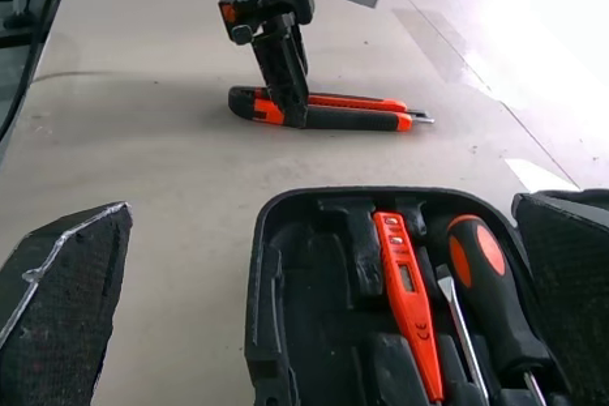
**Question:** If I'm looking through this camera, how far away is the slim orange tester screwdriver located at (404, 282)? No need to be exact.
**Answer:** Around 237 mm

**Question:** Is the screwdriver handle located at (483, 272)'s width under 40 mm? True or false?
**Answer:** True

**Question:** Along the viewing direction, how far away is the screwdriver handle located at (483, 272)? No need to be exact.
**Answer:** Around 237 mm

